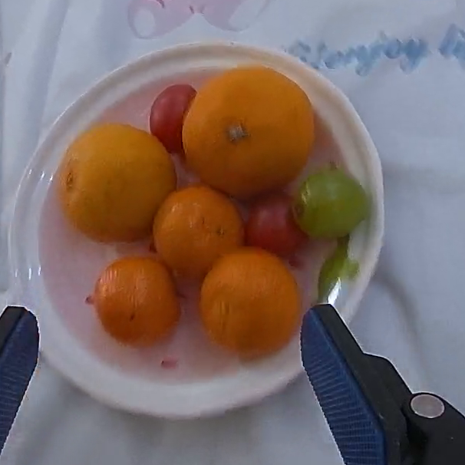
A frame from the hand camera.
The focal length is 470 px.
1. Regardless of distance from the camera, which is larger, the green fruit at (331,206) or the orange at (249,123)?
The orange
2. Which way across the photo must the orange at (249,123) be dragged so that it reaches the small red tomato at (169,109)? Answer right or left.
Left
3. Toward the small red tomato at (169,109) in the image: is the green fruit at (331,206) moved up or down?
Up
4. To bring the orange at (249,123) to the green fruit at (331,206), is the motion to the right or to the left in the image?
Right
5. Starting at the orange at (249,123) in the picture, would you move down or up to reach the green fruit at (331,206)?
Down
